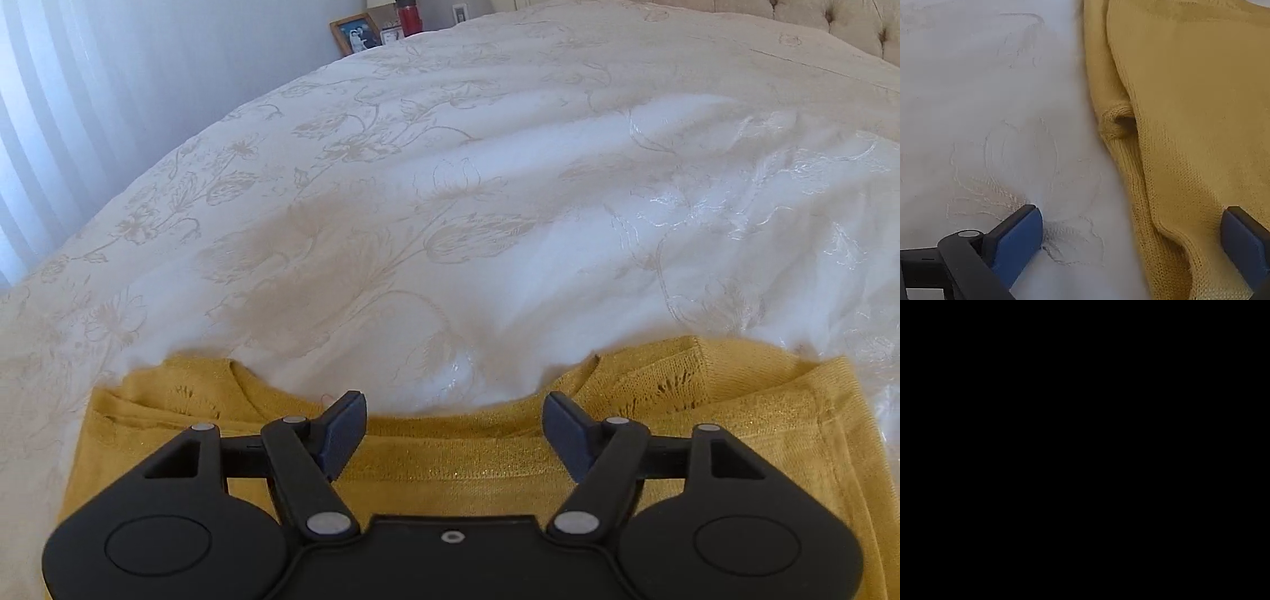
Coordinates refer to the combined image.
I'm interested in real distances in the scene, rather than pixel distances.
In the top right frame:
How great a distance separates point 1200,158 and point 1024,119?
80mm

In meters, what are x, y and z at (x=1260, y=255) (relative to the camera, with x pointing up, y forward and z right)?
(-0.030, 0.099, 0.047)

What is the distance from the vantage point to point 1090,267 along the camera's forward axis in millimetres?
134

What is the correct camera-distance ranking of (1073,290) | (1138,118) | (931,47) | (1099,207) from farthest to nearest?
(931,47) > (1138,118) > (1099,207) > (1073,290)

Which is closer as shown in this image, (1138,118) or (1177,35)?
(1138,118)

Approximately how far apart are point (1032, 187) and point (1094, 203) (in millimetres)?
25

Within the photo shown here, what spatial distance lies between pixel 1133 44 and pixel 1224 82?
0.06 m

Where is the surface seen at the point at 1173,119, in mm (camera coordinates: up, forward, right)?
(14, 179, 40)

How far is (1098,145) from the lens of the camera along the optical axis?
0.17 metres

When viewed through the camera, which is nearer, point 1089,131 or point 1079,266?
point 1079,266

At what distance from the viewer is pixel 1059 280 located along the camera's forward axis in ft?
0.43

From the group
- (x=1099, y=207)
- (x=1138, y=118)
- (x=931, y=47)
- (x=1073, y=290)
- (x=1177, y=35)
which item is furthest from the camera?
(x=1177, y=35)

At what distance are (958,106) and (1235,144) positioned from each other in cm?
13.1

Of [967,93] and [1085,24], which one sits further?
[1085,24]

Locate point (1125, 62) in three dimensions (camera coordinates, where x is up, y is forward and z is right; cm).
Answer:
(4.6, 20.3, 2.1)

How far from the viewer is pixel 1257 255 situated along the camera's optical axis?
0.10 metres

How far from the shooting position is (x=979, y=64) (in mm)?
199

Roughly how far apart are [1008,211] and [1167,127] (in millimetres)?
78

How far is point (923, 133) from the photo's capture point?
165mm

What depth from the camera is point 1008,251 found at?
0.362ft

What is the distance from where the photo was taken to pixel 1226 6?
27.9cm

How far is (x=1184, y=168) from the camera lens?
0.16 metres

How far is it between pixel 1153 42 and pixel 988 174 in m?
0.12
